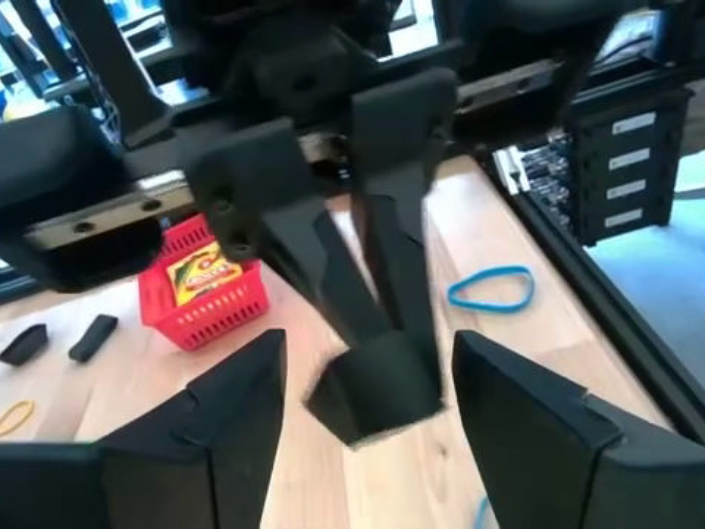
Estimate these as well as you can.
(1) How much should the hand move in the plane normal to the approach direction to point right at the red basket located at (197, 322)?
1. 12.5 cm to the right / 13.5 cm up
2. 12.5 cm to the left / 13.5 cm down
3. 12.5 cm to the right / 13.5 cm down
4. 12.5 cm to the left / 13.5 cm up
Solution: 2
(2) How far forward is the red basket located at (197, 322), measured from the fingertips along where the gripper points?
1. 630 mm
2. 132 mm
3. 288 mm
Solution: 3
